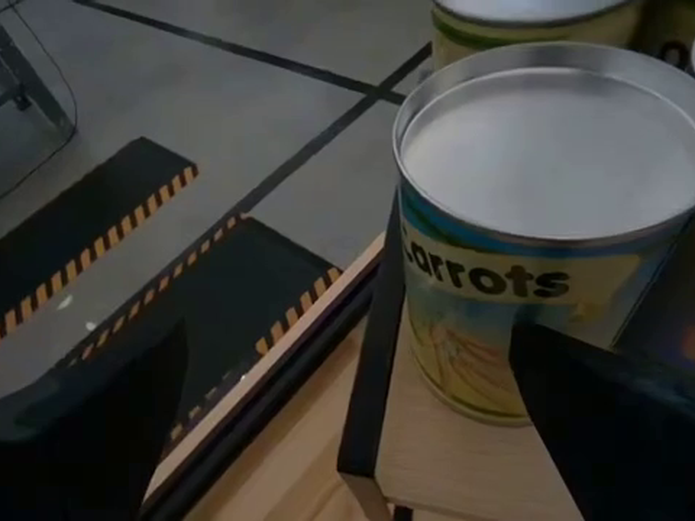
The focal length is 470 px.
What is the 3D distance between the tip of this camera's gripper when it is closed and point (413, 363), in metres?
0.076

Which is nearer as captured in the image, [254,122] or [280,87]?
[254,122]

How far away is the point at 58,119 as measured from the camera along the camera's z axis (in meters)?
2.232

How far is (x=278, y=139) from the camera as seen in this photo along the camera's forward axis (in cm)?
196.0

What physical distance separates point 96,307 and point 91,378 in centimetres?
166.3

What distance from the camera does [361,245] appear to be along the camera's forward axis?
1533 mm

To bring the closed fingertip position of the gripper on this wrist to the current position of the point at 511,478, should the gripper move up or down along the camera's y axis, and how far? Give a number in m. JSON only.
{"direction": "down", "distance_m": 0.050}

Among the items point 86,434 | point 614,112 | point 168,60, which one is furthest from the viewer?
point 168,60

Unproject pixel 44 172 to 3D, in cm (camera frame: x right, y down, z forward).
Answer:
(-140.3, -40.6, 206.8)

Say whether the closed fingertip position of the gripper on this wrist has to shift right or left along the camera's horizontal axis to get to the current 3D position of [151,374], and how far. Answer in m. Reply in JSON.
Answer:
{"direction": "left", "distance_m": 0.039}

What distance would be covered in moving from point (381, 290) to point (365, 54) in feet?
7.715

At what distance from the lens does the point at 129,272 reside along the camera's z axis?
159.6cm

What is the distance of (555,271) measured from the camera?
9.5 centimetres

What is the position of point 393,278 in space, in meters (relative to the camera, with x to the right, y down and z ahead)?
(0.016, 0.006, 0.169)

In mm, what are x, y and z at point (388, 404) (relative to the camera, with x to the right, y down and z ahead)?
(15, 53, 173)

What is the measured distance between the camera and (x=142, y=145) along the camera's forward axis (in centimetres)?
207.9

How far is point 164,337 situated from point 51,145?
2607 mm

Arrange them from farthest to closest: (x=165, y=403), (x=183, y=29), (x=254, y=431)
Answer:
1. (x=183, y=29)
2. (x=254, y=431)
3. (x=165, y=403)

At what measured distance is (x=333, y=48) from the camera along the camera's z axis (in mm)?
2373

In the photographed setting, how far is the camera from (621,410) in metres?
0.078

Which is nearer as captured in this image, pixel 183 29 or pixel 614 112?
pixel 614 112

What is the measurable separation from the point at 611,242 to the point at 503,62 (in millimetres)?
61

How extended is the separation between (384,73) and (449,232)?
2.231 meters

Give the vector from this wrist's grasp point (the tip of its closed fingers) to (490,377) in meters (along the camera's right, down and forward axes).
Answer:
(0.036, 0.012, 0.020)

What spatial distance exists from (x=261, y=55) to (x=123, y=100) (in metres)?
0.755

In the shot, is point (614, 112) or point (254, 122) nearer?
point (614, 112)

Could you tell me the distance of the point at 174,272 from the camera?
156.5 centimetres
